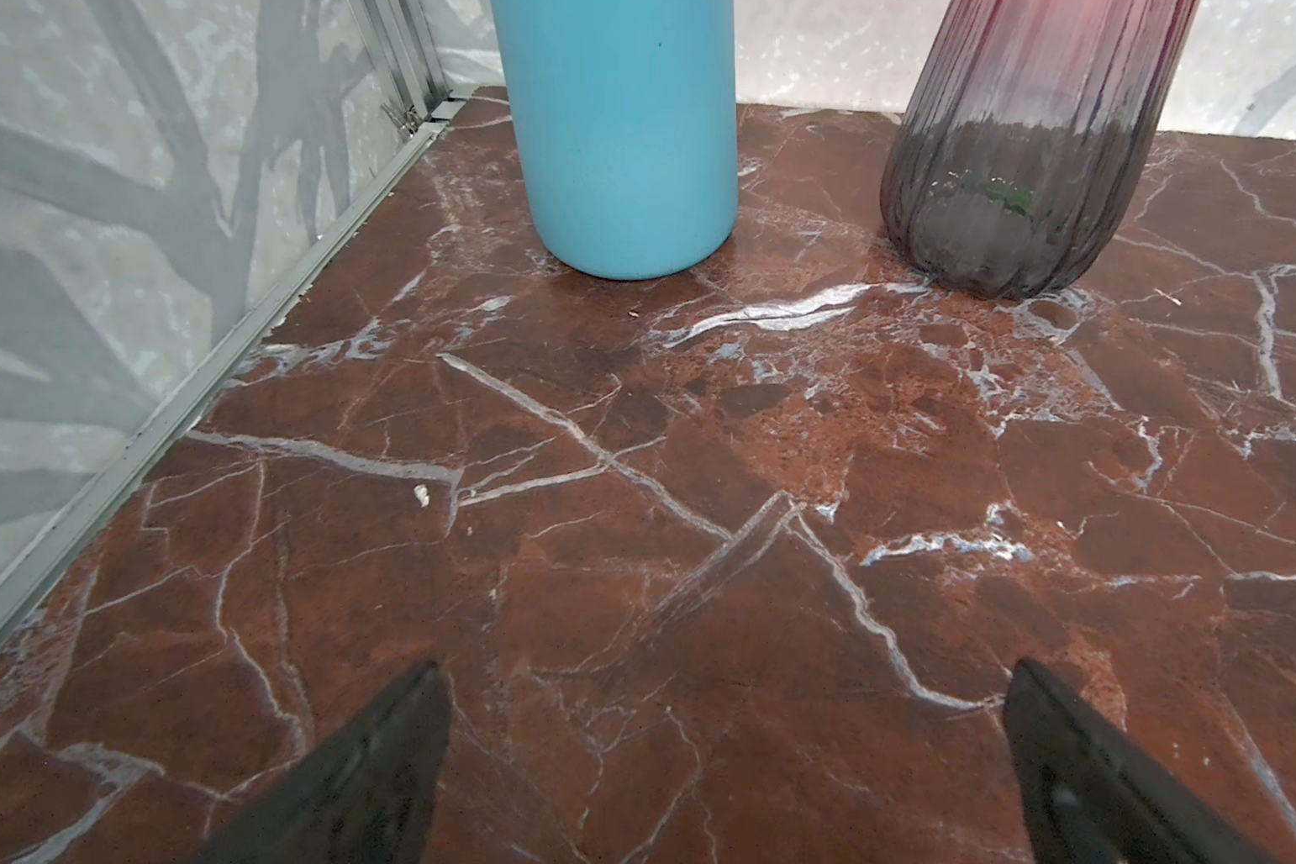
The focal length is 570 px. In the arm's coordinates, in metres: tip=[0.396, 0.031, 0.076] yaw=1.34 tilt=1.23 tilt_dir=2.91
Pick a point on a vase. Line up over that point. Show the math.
Vase: pixel (1039, 94)
Where the gripper would land: (723, 779)
Gap right in the image ≈ 0.118 m
Gap up in the image ≈ 0.187 m
Image right, in the arm's axes = (cos(yaw), sin(yaw)) = (cos(1.34), sin(1.34)) = (0.229, 0.973)
Image up, in the arm's axes = (-sin(yaw), cos(yaw)) = (-0.973, 0.229)
Move = gap right * image right + gap up * image up = 0.118 * (0.229, 0.973) + 0.187 * (-0.973, 0.229) = (-0.155, 0.158) m
Goal = tip + move = (0.396, 0.031) + (-0.155, 0.158) = (0.241, 0.189) m
Length of the move = sqrt((-0.155)^2 + 0.158^2) = 0.221 m
Lined up already (within 0.02 m)? 0.221 >= 0.02, so no
